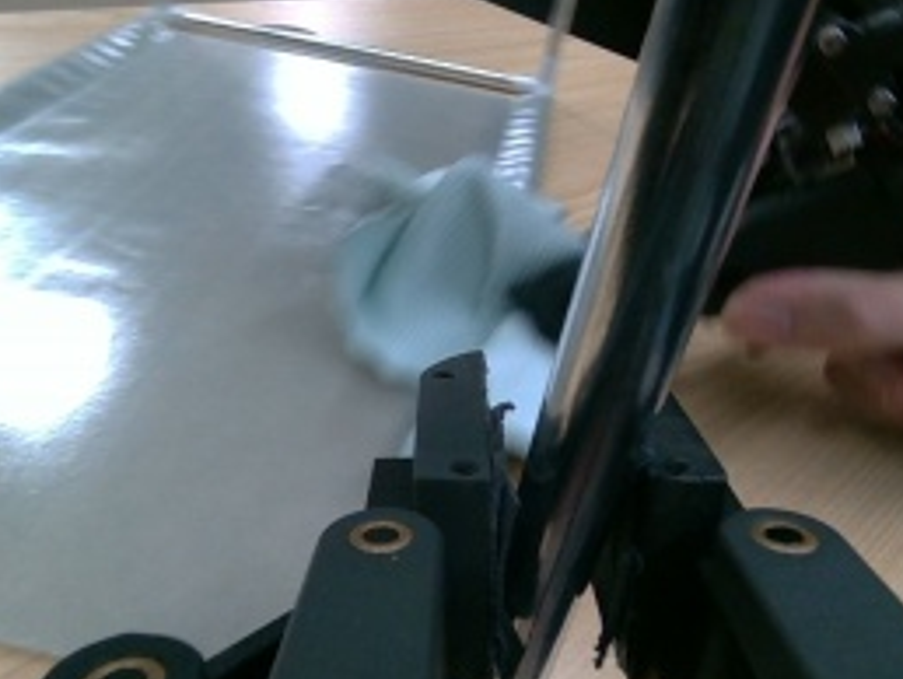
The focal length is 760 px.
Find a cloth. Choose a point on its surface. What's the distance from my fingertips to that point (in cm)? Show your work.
Where the fingertips would meet: at (522, 460), depth ≈ 11.4 cm
Cloth: at (442, 281), depth ≈ 25.6 cm
Forward = object depth - fingertip depth = 25.6 - 11.4 = 14.2 cm
Right of the fingertips ≈ -1.5 cm
Down from the fingertips ≈ -5.1 cm
Straight-line distance = sqrt(forward^2 + right^2 + down^2) = sqrt(14.2^2 + (-1.5)^2 + (-5.1)^2) = 15.2 cm
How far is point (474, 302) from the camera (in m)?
0.259
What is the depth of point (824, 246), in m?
0.201
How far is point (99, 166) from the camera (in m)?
0.337
